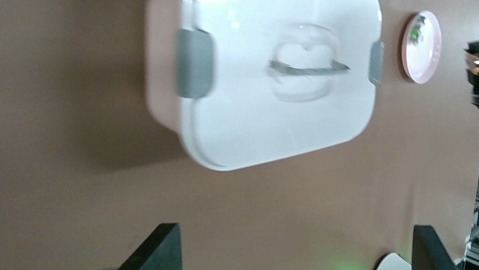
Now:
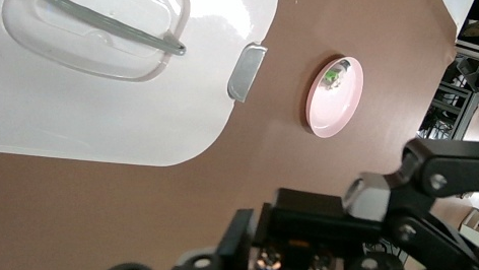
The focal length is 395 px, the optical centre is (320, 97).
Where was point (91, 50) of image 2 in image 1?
[304, 88]
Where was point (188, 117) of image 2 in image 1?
[354, 105]
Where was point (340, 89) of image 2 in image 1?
[424, 41]
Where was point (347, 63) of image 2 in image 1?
[423, 17]
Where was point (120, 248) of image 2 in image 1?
[319, 205]
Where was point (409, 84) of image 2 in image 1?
[477, 9]
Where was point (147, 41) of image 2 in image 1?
[328, 71]
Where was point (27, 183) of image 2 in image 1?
[263, 178]
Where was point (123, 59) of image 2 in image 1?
[318, 86]
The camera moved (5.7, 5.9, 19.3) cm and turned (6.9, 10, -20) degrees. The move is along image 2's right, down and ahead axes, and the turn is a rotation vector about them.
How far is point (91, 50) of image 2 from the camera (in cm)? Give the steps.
In image 1: (304, 88)
Lens distortion: small
Without the rotation = (304, 88) rotated by (-6.9, -10, 20) degrees = (231, 118)
Disparity in x = 231 - 91 = 140 px
Pixels from centre = 231 - 320 = -89 px
Depth = (focal length × move right - pixels from centre × move ahead) / disparity = (395 × 5.7 - (-89) × 19.3) / 140 = (2251.5 - (-1717.7)) / 140 = 3969.2 / 140 = 28.4 cm
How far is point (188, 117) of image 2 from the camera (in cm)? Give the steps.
In image 1: (354, 105)
Lens distortion: small
Without the rotation = (354, 105) rotated by (-6.9, -10, 20) degrees = (273, 151)
Disparity in x = 273 - 188 = 85 px
Pixels from centre = 273 - 320 = -47 px
Depth = (focal length × move right - pixels from centre × move ahead) / disparity = (395 × 5.7 - (-47) × 19.3) / 85 = (2251.5 - (-907.1)) / 85 = 3158.6 / 85 = 37.2 cm
